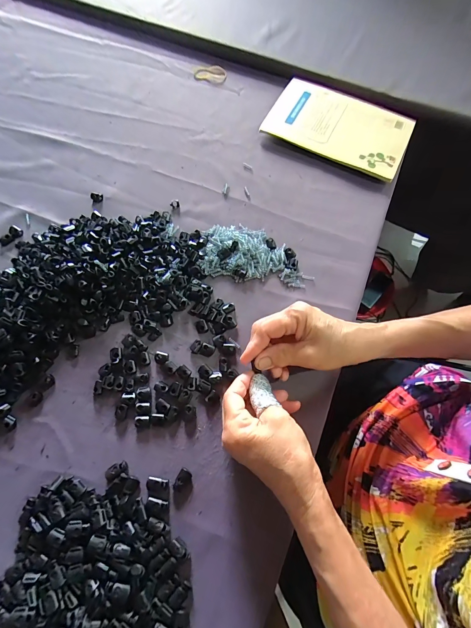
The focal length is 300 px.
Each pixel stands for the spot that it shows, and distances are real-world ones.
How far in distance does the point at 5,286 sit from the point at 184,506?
30.9 centimetres

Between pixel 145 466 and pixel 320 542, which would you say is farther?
pixel 145 466

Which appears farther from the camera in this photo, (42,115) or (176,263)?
(42,115)

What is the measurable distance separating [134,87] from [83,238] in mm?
319

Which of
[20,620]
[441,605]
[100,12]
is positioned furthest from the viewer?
[100,12]

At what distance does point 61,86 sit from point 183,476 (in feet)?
2.030

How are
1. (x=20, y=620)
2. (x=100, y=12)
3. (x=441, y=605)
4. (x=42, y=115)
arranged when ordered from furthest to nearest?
(x=100, y=12) > (x=42, y=115) > (x=20, y=620) > (x=441, y=605)

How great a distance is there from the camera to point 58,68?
512 mm

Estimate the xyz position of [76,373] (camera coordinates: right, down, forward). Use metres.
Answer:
(-0.175, 0.065, 0.327)

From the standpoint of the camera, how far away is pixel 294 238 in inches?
15.75

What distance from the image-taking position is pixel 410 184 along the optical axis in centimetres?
60.6

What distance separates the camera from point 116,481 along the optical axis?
282mm

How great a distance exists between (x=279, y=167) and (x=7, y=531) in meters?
0.528

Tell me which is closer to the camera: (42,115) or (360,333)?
(360,333)

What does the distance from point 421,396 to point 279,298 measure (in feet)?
0.622

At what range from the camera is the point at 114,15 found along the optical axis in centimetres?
55.8

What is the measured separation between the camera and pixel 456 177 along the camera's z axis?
1.850 ft

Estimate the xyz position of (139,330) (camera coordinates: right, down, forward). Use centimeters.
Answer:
(-11.0, 1.8, 34.0)

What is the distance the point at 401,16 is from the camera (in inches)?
27.17

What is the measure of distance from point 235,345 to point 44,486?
0.229m

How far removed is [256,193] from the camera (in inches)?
16.68

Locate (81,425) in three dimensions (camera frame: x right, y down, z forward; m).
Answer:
(-0.160, 0.116, 0.310)

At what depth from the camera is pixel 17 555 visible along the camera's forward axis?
0.266m
